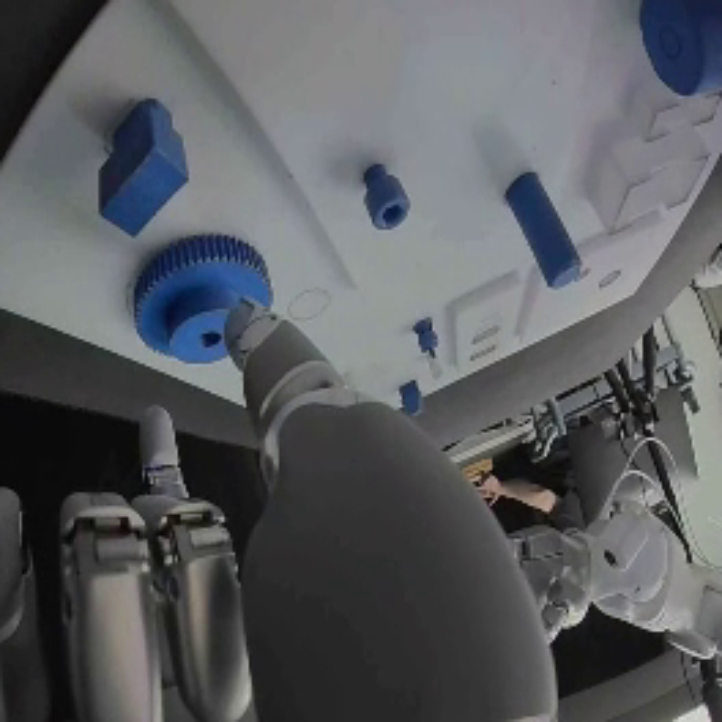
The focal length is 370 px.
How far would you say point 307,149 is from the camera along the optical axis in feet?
0.332

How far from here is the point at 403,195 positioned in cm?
11.5

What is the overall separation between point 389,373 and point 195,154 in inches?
9.31

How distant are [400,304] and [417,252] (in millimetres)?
64

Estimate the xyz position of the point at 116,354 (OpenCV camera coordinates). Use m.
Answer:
(-0.118, -0.007, 0.155)

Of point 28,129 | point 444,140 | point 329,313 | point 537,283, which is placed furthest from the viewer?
point 537,283

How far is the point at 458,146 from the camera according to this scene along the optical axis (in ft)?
0.407

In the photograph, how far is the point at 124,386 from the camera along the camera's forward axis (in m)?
0.178

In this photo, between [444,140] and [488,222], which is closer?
[444,140]

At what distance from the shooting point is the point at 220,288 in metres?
0.136

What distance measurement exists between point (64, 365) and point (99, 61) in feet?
0.415

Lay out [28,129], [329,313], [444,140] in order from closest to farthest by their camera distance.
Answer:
[28,129] < [444,140] < [329,313]

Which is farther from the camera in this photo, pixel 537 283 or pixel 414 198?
pixel 537 283

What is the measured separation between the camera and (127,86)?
73 mm

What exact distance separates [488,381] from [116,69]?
0.475 m

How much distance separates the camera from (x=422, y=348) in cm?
26.2

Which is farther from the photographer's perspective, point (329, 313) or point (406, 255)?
point (329, 313)

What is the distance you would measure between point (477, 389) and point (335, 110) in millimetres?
437

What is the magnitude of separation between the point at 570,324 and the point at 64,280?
43.1 cm

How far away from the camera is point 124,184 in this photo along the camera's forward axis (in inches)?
2.86

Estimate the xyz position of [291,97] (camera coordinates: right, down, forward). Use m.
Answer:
(-0.014, -0.054, 0.087)

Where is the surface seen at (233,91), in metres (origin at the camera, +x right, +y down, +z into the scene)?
(-0.030, -0.060, 0.090)

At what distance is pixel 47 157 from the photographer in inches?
2.83
